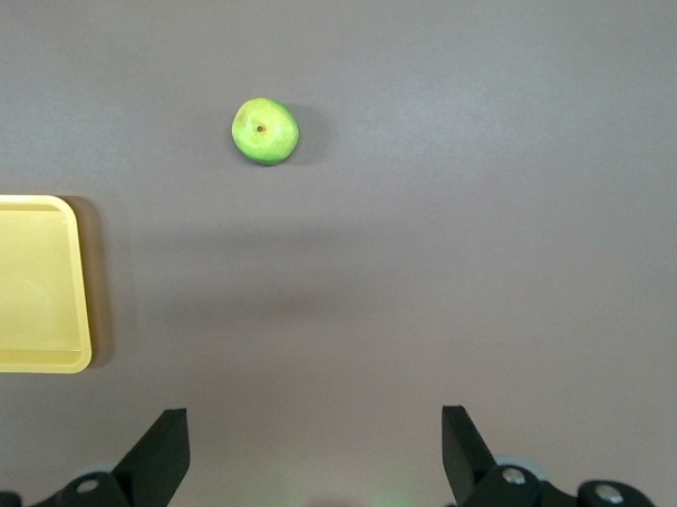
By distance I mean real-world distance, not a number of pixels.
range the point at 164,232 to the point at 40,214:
180 mm
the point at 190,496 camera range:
705 mm
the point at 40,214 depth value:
620 mm
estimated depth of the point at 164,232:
622 mm
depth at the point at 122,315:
649 mm
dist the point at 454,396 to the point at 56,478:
667 mm
